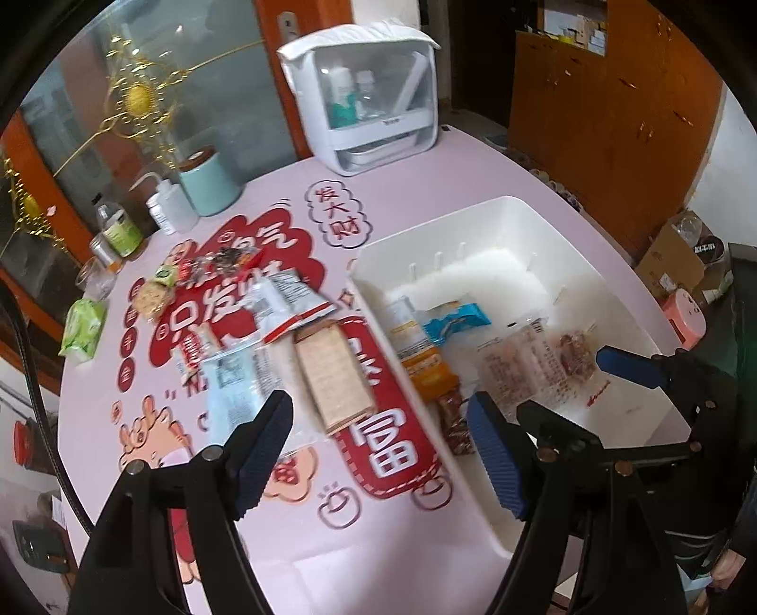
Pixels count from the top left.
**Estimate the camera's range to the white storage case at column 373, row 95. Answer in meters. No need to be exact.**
0.42m

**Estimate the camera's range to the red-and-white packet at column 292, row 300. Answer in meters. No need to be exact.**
0.34m

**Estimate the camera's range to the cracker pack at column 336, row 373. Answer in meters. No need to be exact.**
0.31m

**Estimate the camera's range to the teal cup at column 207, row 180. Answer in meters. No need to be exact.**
0.47m

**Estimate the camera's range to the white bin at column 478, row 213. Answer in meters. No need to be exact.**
0.32m

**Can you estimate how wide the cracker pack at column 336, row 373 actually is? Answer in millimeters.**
62mm

